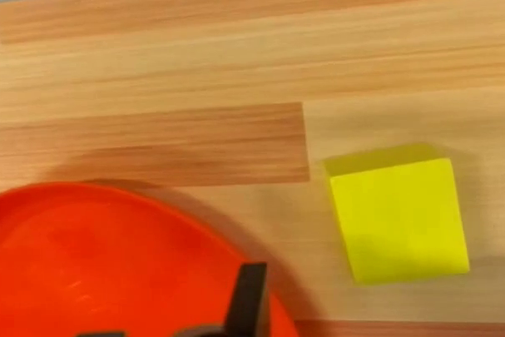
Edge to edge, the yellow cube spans 40 millimetres.
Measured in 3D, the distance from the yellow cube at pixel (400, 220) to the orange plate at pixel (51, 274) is 165 millimetres.
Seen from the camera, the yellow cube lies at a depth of 199 millimetres.
